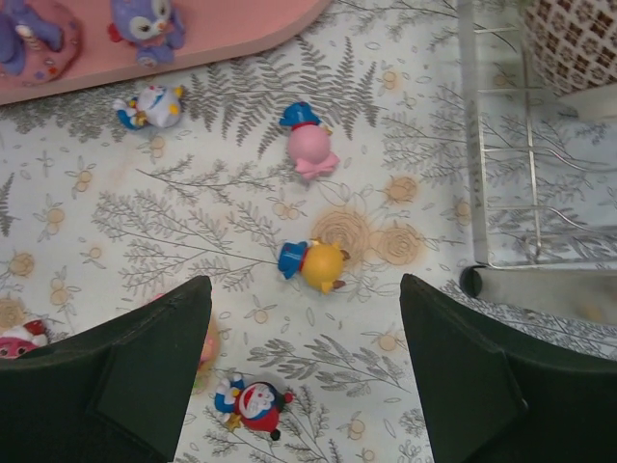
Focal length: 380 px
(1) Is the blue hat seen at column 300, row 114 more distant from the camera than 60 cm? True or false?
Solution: false
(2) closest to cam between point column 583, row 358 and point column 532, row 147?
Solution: point column 583, row 358
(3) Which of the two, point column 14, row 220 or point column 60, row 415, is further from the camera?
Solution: point column 14, row 220
